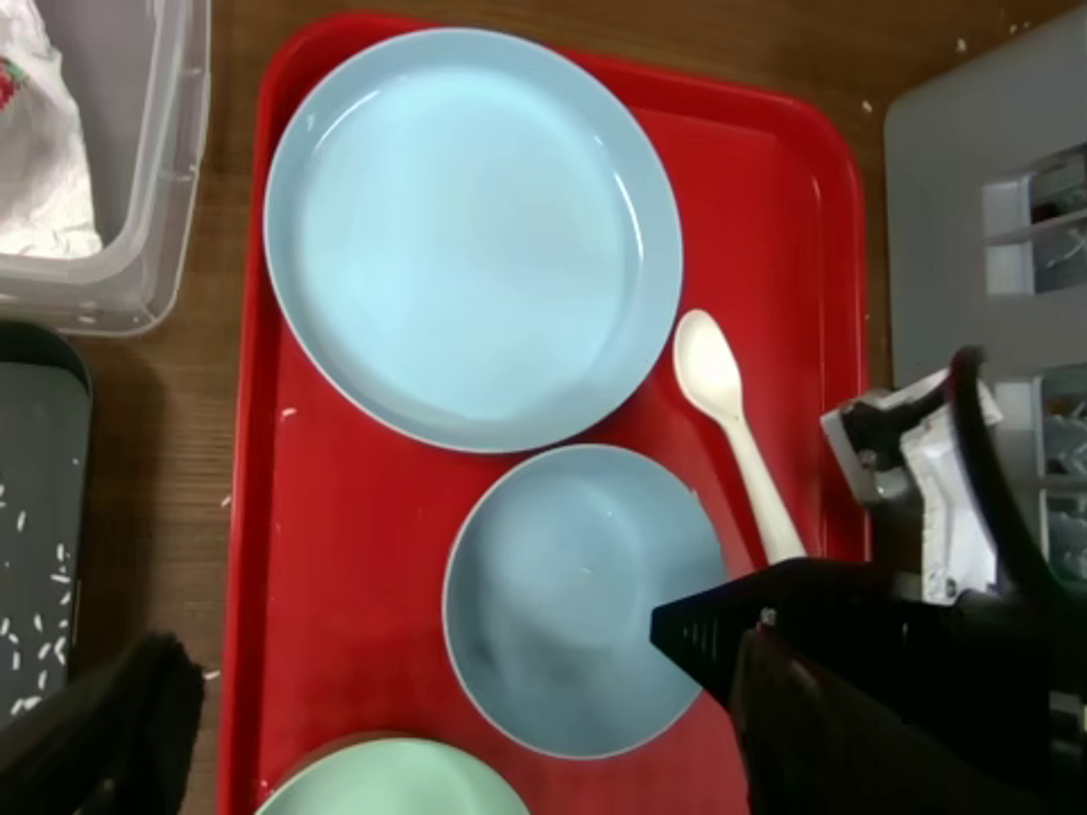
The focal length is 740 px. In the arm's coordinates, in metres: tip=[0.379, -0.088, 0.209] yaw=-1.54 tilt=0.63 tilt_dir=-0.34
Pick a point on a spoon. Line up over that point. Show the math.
Spoon: pixel (705, 365)
Where the gripper would land: (330, 551)
Error right in the image ≈ 0.171 m
Error up in the image ≈ 0.086 m
Image right, in the arm's axes = (cos(yaw), sin(yaw)) = (cos(-1.54), sin(-1.54)) = (0.031, -1.000)
Image up, in the arm's axes = (-sin(yaw), cos(yaw)) = (1.000, 0.031)
Move = error right * image right + error up * image up = 0.171 * (0.031, -1.000) + 0.086 * (1.000, 0.031) = (0.091, -0.168) m
Target = tip + move = (0.379, -0.088) + (0.091, -0.168) = (0.470, -0.256) m
Length of the move = sqrt(0.091^2 + (-0.168)^2) = 0.191 m
Lined up already (within 0.02 m)? 0.191 >= 0.02, so no
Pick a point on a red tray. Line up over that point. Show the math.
Red tray: pixel (354, 499)
Where the gripper would land: (330, 551)
Error right in the image ≈ 0.010 m
Error up in the image ≈ 0.021 m
Image right, in the arm's axes = (cos(yaw), sin(yaw)) = (cos(-1.54), sin(-1.54)) = (0.031, -1.000)
Image up, in the arm's axes = (-sin(yaw), cos(yaw)) = (1.000, 0.031)
Move = error right * image right + error up * image up = 0.010 * (0.031, -1.000) + 0.021 * (1.000, 0.031) = (0.021, -0.009) m
Target = tip + move = (0.379, -0.088) + (0.021, -0.009) = (0.400, -0.097) m
Length of the move = sqrt(0.021^2 + (-0.009)^2) = 0.023 m
Lined up already (within 0.02 m)? 0.023 >= 0.02, so no
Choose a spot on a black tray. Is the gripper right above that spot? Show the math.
Black tray: pixel (26, 406)
Where the gripper would land: (330, 551)
Error right in the image ≈ -0.116 m
Error up in the image ≈ 0.055 m
Image right, in the arm's axes = (cos(yaw), sin(yaw)) = (cos(-1.54), sin(-1.54)) = (0.031, -1.000)
Image up, in the arm's axes = (-sin(yaw), cos(yaw)) = (1.000, 0.031)
Move = error right * image right + error up * image up = -0.116 * (0.031, -1.000) + 0.055 * (1.000, 0.031) = (0.051, 0.118) m
Target = tip + move = (0.379, -0.088) + (0.051, 0.118) = (0.430, 0.030) m
Length of the move = sqrt(0.051^2 + 0.118^2) = 0.129 m
Lined up (within 0.02 m)? 0.129 >= 0.02, so no
